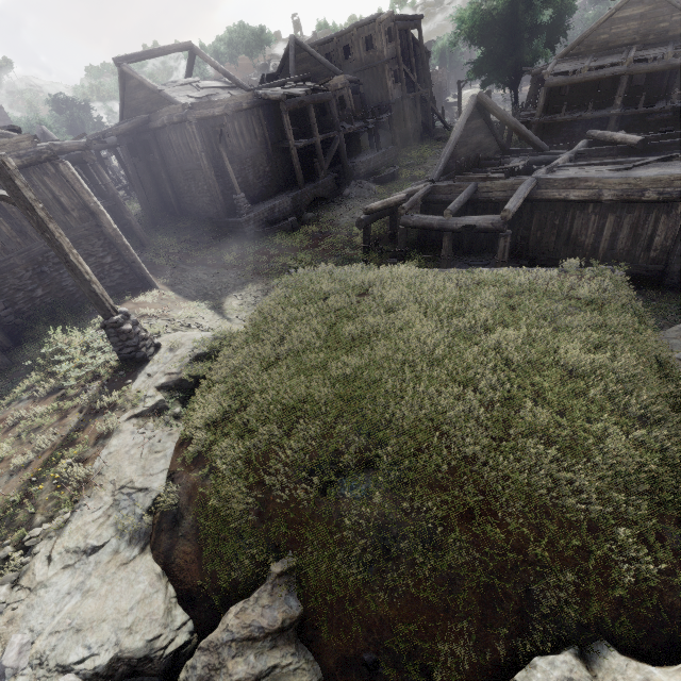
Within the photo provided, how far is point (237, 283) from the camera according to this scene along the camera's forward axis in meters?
16.7

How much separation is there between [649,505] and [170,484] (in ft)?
21.3

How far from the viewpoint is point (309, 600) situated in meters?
4.11

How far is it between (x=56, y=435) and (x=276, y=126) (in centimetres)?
2286

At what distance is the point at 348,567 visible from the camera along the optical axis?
13.8 feet

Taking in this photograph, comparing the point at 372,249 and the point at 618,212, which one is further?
the point at 372,249

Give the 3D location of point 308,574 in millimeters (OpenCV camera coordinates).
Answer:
(-413, 2974, 4336)

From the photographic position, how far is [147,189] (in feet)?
84.5

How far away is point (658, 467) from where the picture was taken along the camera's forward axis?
4191mm

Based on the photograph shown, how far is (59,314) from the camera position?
472 inches

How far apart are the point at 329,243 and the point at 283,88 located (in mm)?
10478

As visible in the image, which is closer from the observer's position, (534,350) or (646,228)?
(534,350)

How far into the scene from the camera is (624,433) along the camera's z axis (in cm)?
455

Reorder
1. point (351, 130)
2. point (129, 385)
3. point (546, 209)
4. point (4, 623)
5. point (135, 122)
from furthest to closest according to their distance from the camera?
1. point (351, 130)
2. point (135, 122)
3. point (546, 209)
4. point (129, 385)
5. point (4, 623)

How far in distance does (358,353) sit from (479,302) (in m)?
2.55

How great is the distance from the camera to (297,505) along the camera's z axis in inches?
185

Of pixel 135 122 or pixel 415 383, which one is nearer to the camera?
pixel 415 383

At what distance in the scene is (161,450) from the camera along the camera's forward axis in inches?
254

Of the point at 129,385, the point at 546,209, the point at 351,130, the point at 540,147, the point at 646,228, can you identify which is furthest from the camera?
the point at 351,130

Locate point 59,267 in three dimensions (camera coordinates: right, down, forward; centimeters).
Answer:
(-999, -259, 1209)

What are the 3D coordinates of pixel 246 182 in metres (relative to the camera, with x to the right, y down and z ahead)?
(-6.12, -10.27, 22.14)

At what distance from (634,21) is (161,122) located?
3023 cm

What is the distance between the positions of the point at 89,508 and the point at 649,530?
7.73 m
